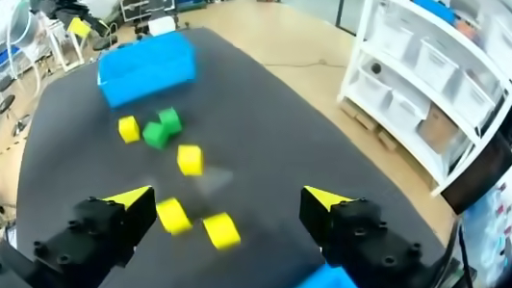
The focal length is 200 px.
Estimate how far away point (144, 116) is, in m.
0.390
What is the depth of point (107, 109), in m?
0.407
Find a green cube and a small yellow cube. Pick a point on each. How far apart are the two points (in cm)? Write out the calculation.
Green cube: at (169, 119), depth ≈ 34.4 cm
Small yellow cube: at (127, 124), depth ≈ 33.3 cm
Offset in the image plane ≈ 8.2 cm
Depth offset = 34.4 - 33.3 = 1.1 cm
Distance = √(offset in the image plane² + depth offset²) = √(8.2² + 1.1²) = 8.3 cm
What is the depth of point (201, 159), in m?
0.296
